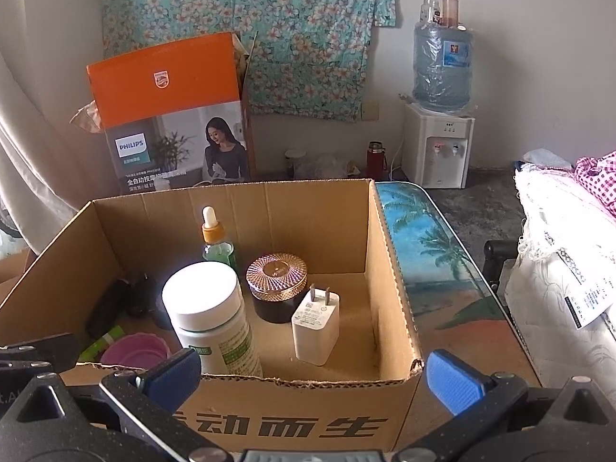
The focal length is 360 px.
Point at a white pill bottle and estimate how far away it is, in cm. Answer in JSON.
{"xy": [211, 317], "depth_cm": 21.3}
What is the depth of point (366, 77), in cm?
149.1
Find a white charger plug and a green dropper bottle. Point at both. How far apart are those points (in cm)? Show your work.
White charger plug: at (315, 328), depth ≈ 27.5 cm
Green dropper bottle: at (215, 242), depth ≈ 34.4 cm
Gap in the image plane ≈ 12.2 cm
Depth gap = 34.4 - 27.5 = 6.9 cm
Straight-line distance = √(gap in the image plane² + depth gap²) = √(12.2² + 6.9²) = 14.0 cm
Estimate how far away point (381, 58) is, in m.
1.427
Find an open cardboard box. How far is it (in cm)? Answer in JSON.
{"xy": [396, 283], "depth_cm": 21.3}
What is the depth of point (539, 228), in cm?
46.5
